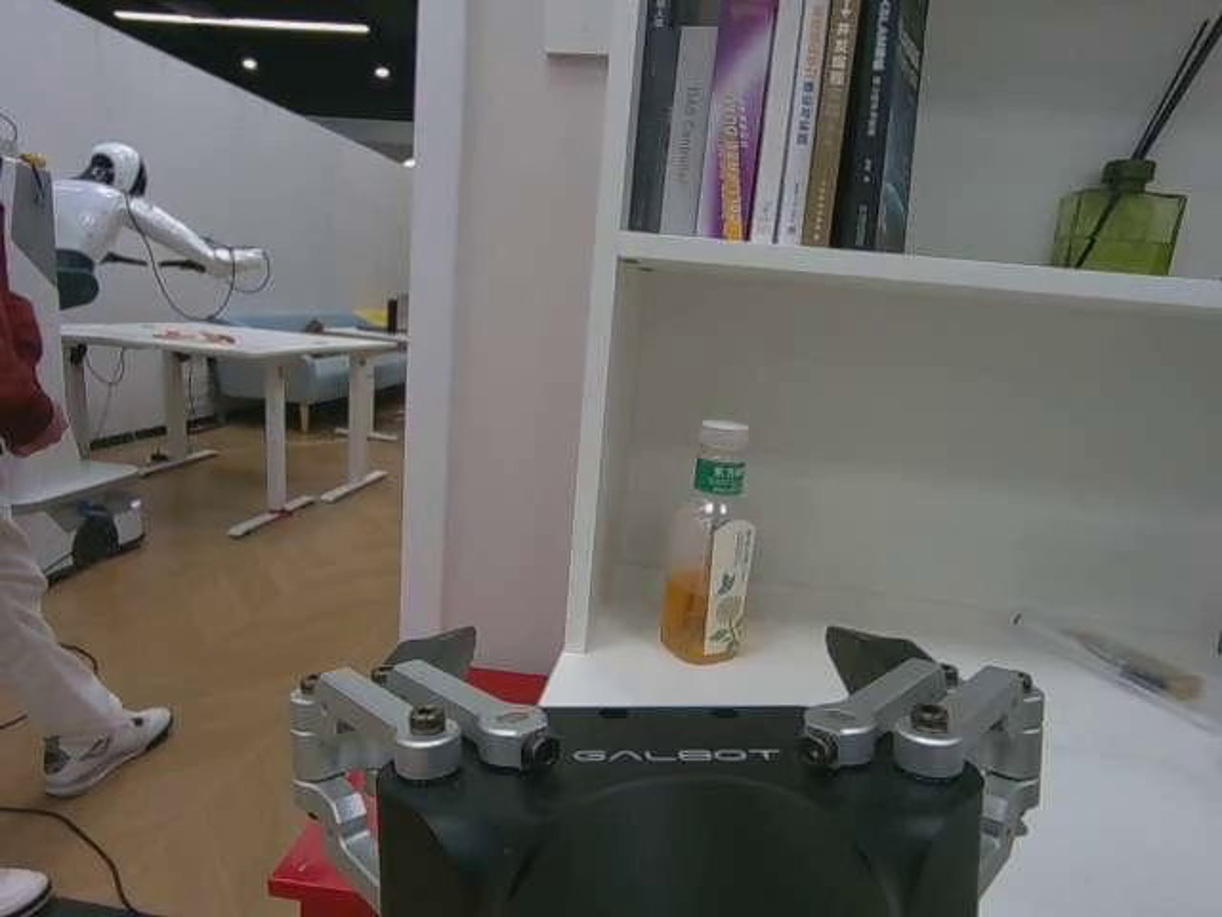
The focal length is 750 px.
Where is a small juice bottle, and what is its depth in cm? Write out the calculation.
Pixel: (711, 533)
Endpoints: (699, 664), (724, 420)
Size in pixels = sqrt((724 - 699)^2 + (664 - 420)^2) = 245 px
True size ≈ 20.5 cm
Distance from the camera = focal length * true size / size in pixels = 750 * 20.5 / 245 = 62.8 cm
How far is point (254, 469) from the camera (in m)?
4.09
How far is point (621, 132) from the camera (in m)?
0.55
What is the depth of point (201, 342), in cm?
310.5
